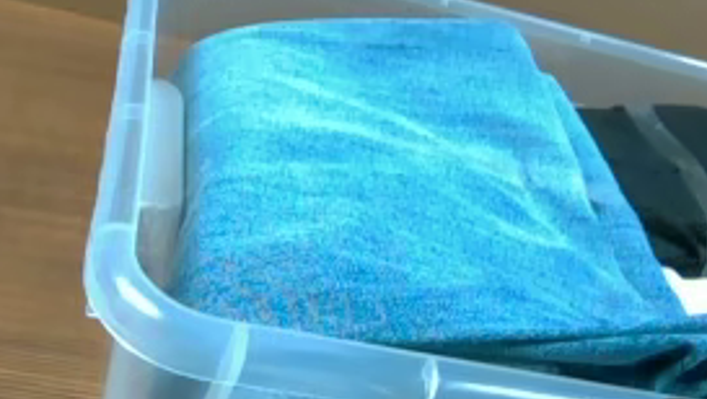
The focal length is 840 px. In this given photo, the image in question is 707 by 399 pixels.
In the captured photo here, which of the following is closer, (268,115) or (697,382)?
(697,382)

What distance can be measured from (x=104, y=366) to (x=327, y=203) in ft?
0.43

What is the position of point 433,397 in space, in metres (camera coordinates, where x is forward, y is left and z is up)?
(0.187, -0.016, -0.042)

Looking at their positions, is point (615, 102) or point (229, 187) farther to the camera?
point (615, 102)

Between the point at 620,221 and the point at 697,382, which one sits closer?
the point at 697,382

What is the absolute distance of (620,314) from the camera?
0.919 feet

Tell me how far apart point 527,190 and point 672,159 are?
12.6cm

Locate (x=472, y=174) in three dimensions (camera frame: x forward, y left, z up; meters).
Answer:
(0.310, -0.041, 0.009)

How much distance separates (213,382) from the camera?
194 millimetres

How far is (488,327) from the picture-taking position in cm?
23.4

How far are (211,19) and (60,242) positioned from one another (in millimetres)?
130

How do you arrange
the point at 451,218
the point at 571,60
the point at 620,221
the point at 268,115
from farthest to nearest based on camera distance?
the point at 571,60, the point at 620,221, the point at 268,115, the point at 451,218

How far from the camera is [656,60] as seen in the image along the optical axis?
46.6 centimetres

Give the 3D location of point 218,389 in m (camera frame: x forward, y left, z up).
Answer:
(0.195, 0.032, -0.044)

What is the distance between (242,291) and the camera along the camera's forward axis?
21.9 centimetres

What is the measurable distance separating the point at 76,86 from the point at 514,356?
355 millimetres

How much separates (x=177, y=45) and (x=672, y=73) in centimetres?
26.5

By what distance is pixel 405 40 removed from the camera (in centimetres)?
37.1

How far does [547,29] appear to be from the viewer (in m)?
0.44

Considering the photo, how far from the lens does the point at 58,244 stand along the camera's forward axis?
0.37 m

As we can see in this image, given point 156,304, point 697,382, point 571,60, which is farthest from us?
point 571,60

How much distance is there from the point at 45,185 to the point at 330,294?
0.23 metres

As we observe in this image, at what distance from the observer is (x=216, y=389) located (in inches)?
7.69
